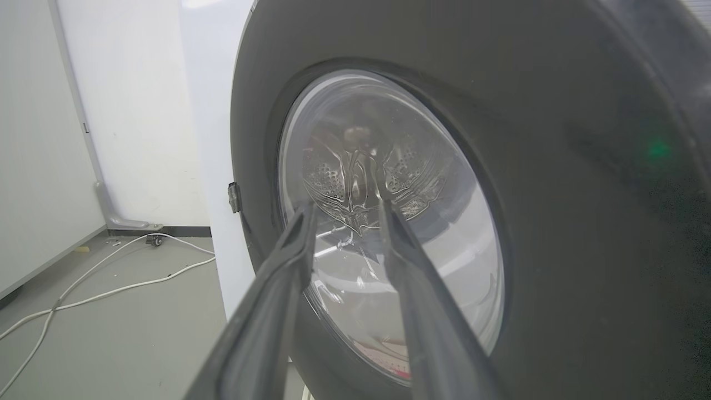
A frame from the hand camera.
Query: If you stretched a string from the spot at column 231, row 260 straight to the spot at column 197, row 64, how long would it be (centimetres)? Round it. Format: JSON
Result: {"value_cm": 33}
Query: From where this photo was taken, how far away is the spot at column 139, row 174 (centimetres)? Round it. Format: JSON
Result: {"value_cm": 103}
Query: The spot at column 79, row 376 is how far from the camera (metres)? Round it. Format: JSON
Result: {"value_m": 0.59}
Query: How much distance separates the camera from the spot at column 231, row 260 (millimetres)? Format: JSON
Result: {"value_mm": 507}
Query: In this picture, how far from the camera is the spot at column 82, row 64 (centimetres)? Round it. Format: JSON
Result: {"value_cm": 87}
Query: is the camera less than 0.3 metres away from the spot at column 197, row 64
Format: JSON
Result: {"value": false}
